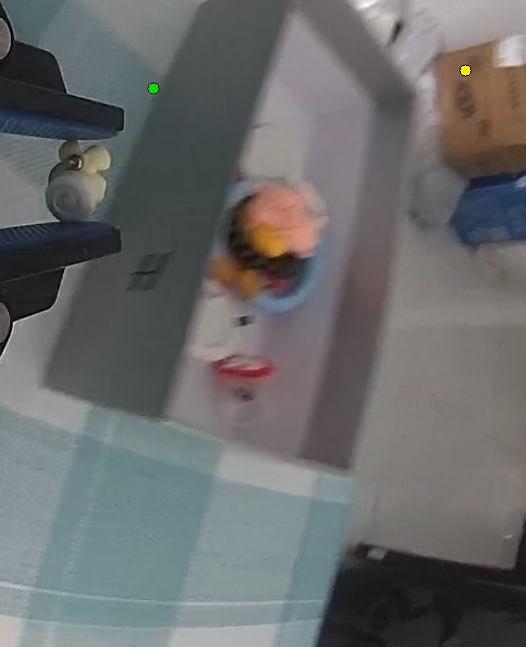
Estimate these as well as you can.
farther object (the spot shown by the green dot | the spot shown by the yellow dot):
the spot shown by the yellow dot
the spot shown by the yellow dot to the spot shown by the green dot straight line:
108.3 cm
